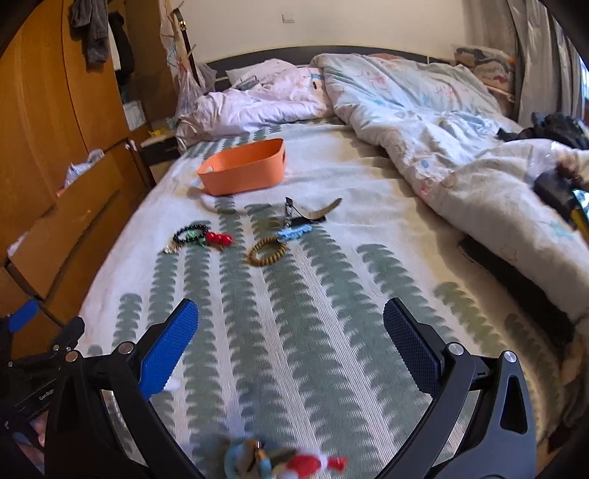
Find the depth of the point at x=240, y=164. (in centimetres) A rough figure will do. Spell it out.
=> Fifty-seven centimetres
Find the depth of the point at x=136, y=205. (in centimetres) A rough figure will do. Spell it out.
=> One hundred thirty-seven centimetres
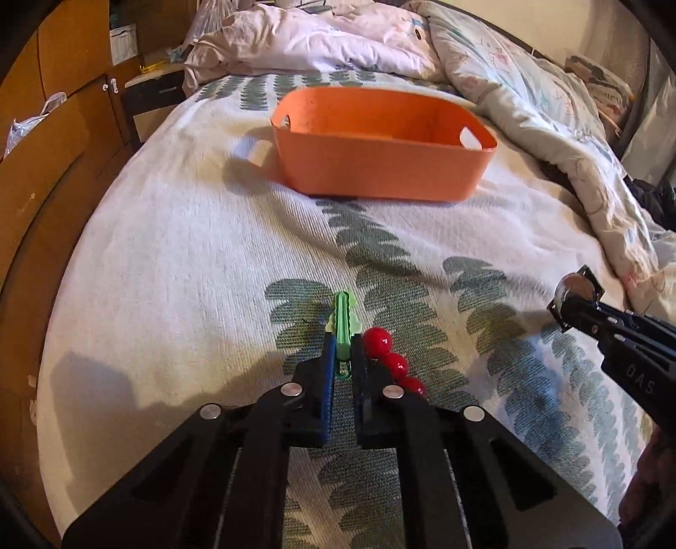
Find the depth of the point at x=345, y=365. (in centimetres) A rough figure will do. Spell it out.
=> Twelve centimetres
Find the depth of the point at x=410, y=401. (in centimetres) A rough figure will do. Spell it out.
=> Seven centimetres
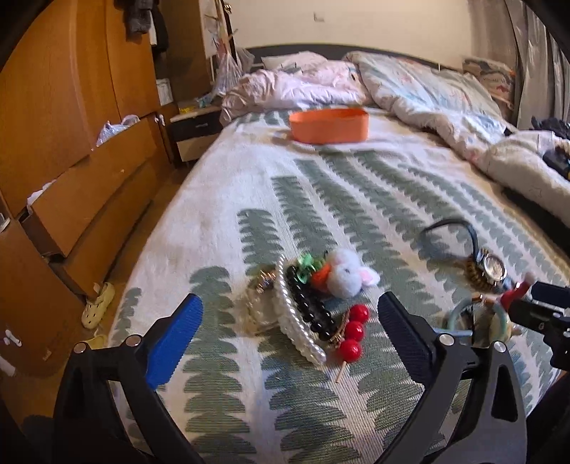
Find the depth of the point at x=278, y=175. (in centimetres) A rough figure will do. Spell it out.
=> Thirty-eight centimetres
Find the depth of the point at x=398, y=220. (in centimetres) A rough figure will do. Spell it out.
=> Twenty-six centimetres
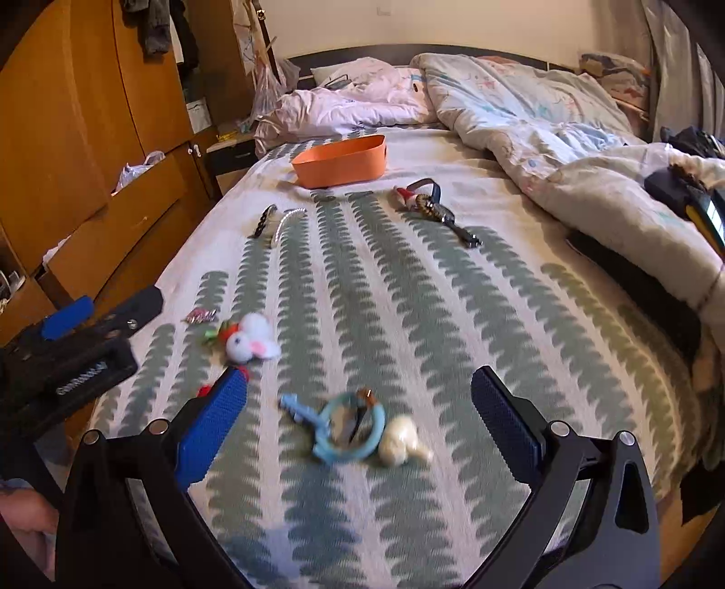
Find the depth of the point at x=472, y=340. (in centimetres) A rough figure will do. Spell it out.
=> Twenty-three centimetres
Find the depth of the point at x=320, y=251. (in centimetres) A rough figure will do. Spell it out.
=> Thirty-eight centimetres
